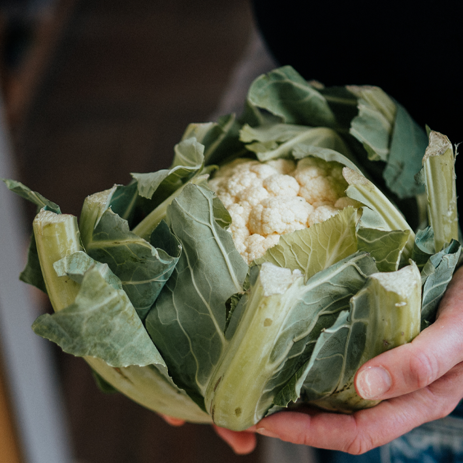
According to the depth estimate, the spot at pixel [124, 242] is 0.332 m from the camera.
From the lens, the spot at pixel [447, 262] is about 0.338 m away.
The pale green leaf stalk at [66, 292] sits 0.331 m from the camera.
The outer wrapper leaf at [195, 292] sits 0.336 m from the camera.
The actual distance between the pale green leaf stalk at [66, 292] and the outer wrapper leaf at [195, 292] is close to 0.063 m.
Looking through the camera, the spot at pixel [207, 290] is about 0.333 m away.
